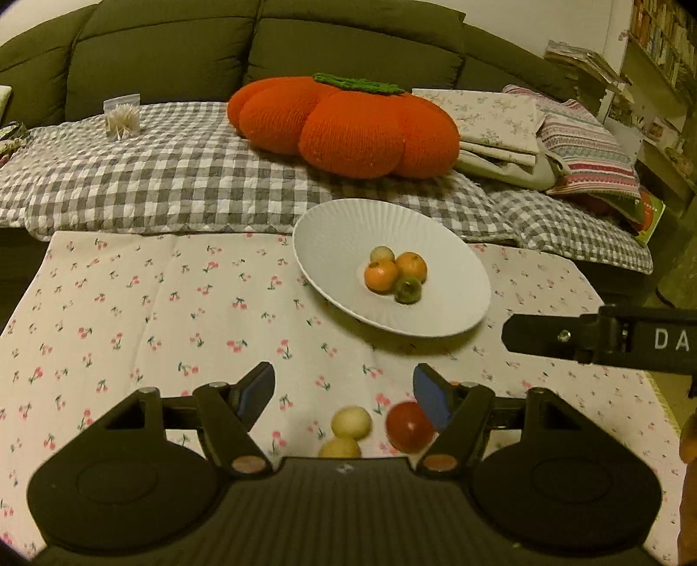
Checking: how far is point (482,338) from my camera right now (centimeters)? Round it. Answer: around 31 cm
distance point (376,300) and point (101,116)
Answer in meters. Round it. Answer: around 0.84 m
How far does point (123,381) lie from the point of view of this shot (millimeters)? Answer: around 204 mm
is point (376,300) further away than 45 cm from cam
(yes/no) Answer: no
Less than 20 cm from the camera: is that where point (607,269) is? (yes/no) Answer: no
